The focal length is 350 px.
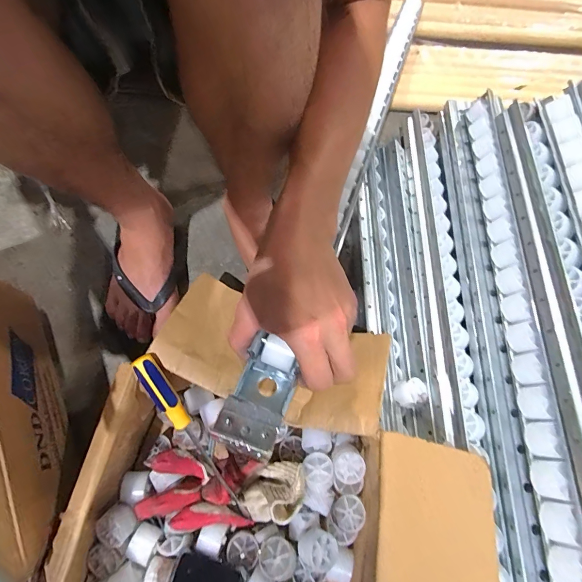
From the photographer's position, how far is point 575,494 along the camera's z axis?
32.6 cm

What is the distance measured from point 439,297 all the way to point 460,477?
21.5 cm

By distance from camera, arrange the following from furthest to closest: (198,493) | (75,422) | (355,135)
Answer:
1. (75,422)
2. (198,493)
3. (355,135)

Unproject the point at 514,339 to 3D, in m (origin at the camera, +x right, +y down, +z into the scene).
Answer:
(0.259, 0.057, 0.407)

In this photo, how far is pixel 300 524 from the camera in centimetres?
38.5

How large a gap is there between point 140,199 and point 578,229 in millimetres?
503

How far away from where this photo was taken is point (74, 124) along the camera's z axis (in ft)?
0.873

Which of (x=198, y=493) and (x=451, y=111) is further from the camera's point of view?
(x=451, y=111)

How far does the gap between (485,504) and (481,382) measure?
0.424ft

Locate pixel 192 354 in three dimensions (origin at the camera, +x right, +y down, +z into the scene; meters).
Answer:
(-0.107, 0.069, 0.382)

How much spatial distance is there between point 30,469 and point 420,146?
26.24 inches

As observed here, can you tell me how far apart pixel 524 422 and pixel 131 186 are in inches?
19.99

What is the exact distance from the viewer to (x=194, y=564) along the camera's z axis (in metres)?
0.369

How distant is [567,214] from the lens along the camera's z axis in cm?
39.9

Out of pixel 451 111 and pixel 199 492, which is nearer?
pixel 199 492

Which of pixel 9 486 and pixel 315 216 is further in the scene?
pixel 9 486

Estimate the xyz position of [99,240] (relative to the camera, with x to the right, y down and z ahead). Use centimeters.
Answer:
(-30.1, -7.9, 55.0)

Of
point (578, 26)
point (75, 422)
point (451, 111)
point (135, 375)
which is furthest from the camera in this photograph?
point (578, 26)

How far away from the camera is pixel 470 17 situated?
0.736 m

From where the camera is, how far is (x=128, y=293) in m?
0.469

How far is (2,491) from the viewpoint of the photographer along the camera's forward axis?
295 millimetres

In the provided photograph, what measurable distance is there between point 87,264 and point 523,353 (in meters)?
0.598

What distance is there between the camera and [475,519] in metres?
0.340
